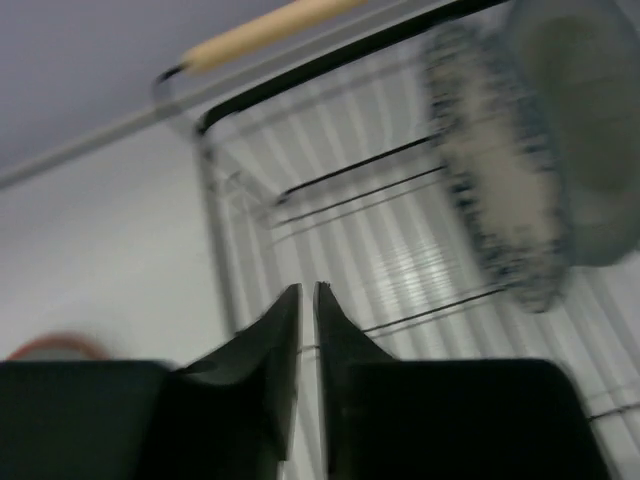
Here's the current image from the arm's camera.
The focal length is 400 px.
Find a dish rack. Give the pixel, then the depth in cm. [264, 33], 26.6 centimeters
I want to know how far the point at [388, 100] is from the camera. 45.1 centimeters
